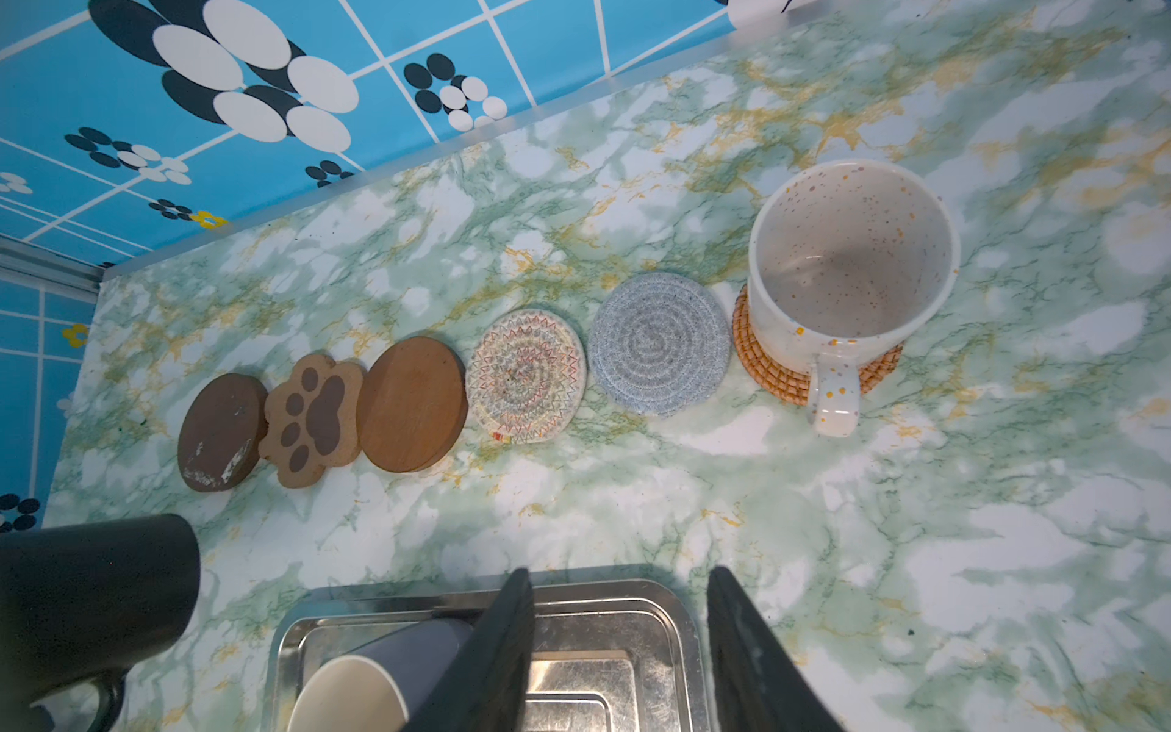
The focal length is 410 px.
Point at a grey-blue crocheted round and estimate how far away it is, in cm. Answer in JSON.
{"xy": [660, 333], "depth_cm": 30.9}
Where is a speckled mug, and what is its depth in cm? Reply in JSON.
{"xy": [855, 240], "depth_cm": 25.4}
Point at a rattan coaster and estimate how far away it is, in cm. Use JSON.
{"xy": [782, 382], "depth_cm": 27.8}
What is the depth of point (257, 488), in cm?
38.4
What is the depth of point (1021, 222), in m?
0.27
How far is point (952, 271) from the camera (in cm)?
17.9
